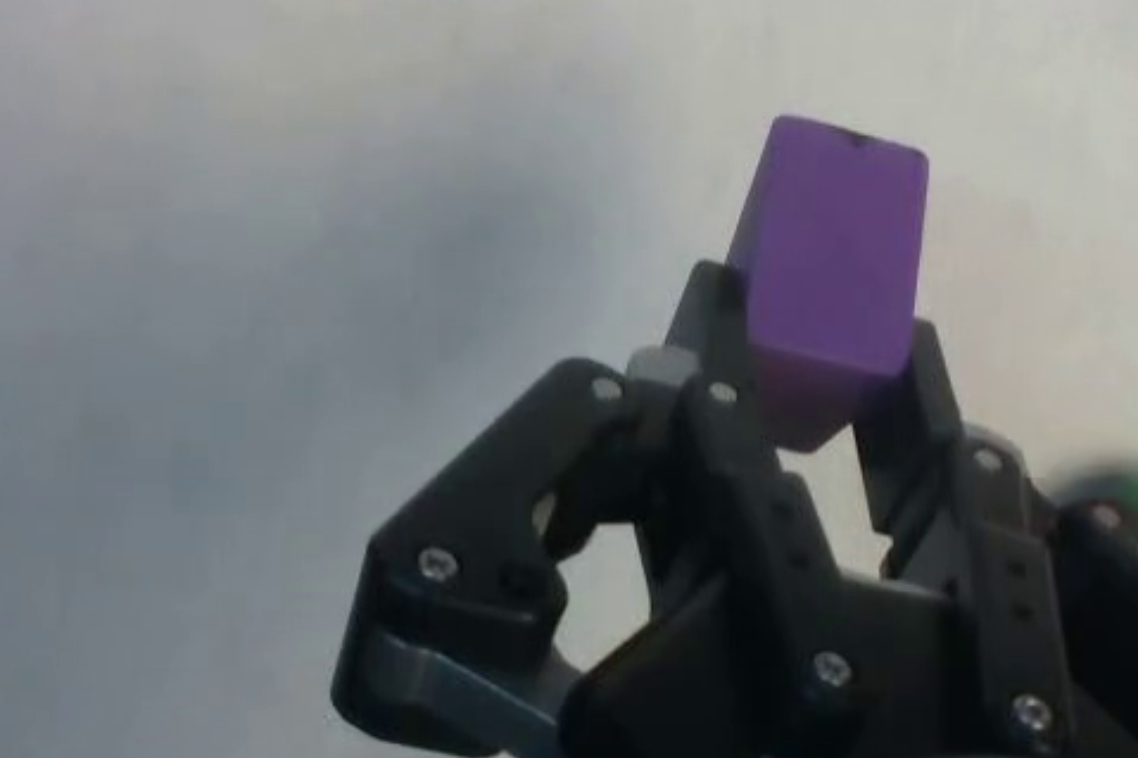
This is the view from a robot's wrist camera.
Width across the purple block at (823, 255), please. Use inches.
1.0

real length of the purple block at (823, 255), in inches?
1.9

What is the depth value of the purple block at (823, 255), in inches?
8.5

